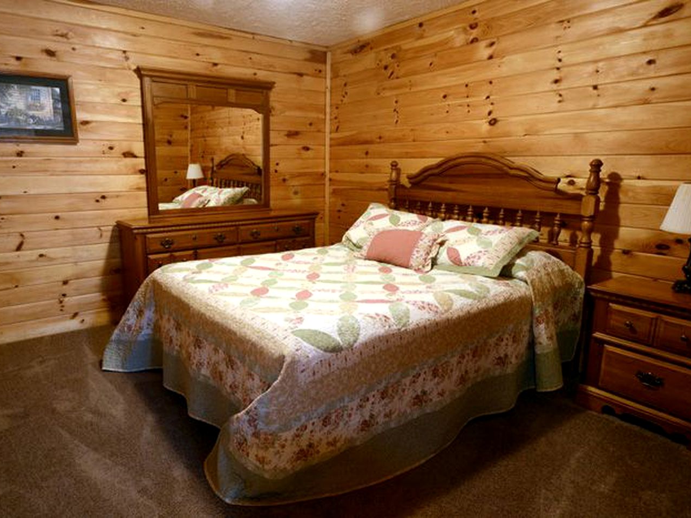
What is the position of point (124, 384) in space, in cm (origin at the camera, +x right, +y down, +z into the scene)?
(-118, 67, 248)

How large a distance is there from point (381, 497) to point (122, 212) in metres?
2.67

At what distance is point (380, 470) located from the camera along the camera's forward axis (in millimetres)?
1792

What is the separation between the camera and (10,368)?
2.65m

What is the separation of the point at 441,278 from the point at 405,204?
125 cm

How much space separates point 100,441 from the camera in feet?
6.51

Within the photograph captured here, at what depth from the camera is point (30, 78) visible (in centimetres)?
285

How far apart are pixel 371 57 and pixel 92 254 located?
2.63 m

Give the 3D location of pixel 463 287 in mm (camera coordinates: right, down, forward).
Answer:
(553, 133, 2226)

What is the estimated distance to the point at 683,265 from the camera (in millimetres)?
2347

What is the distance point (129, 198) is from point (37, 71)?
0.95 m

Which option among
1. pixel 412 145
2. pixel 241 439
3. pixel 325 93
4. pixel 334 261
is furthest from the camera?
pixel 325 93

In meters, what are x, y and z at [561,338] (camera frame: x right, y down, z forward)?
(1.15, 0.42, 2.55)

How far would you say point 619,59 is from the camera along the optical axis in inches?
96.1

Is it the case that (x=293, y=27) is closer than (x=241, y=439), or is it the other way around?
(x=241, y=439)

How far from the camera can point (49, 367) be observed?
105 inches

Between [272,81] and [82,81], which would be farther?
[272,81]

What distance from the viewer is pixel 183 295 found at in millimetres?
2120

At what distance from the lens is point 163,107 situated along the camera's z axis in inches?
133

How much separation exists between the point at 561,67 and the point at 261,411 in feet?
8.04

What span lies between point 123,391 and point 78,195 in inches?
59.0

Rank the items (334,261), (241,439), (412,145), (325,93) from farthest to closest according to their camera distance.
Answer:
(325,93) > (412,145) > (334,261) > (241,439)
